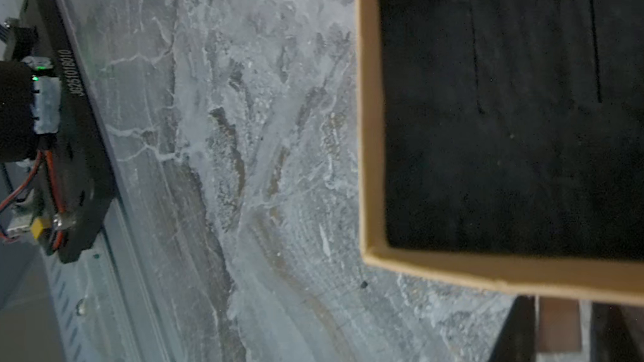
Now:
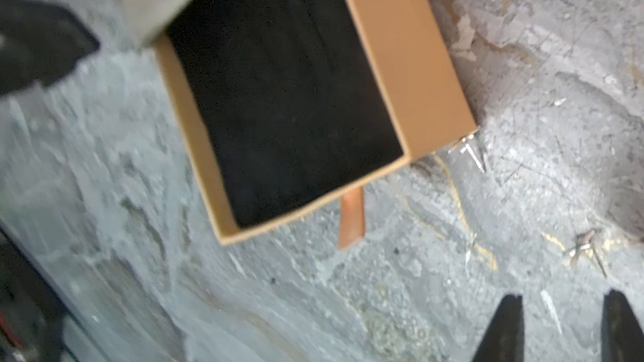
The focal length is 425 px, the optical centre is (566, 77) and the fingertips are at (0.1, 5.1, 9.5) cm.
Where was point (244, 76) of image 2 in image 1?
[459, 53]
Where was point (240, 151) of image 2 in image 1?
[419, 146]
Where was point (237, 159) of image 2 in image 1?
[412, 154]
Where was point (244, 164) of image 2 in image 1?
[420, 164]
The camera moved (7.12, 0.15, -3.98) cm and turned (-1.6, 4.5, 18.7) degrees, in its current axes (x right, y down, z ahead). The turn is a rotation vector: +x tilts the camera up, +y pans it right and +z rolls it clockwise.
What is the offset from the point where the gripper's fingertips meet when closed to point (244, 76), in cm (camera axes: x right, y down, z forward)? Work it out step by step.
Same point in image 1: (459, 53)
Lens distortion: small
Without the rotation = (459, 53) rotated by (1.6, -4.5, -18.7) degrees = (419, 83)
Disparity in x = 419 − 244 = 175 px
Pixels from centre = 419 − 566 = -147 px
Depth = (focal length × move right − pixels from centre × move ahead) / disparity = (425 × 7.12 − (-147) × (-3.98)) / 175 = (3026 − 585.06) / 175 = 2440.94 / 175 = 13.9 cm
Right of the camera = (x − centre x) × depth / focal length = (244 − 566) × 13.9 / 425 = -10.5 cm
Down from the camera = (y − centre y) × depth / focal length = (76 − 77) × 13.9 / 425 = 0.0 cm
Offset = (right, down, depth) − fingertips = (-10.5, 0.0, 13.9) − (0.1, 5.1, 9.5) = (-10.6, -5.1, 4.4) cm
Between the fingers? no
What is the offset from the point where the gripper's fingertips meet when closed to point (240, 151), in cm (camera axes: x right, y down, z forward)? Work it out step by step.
Same point in image 1: (419, 146)
Lens distortion: small
Without the rotation = (419, 146) rotated by (1.6, -4.5, -18.7) degrees = (411, 186)
Disparity in x = 411 − 240 = 171 px
Pixels from centre = 411 − 566 = -155 px
Depth = (focal length × move right − pixels from centre × move ahead) / disparity = (425 × 7.12 − (-155) × (-3.98)) / 171 = (3026 − 616.9) / 171 = 2409.1 / 171 = 14.1 cm
Right of the camera ≈ -10.8 cm
Down from the camera ≈ 2.3 cm
Offset = (right, down, depth) − fingertips = (-10.8, 2.3, 14.1) − (0.1, 5.1, 9.5) = (-10.9, -2.8, 4.6) cm
Between the fingers? no
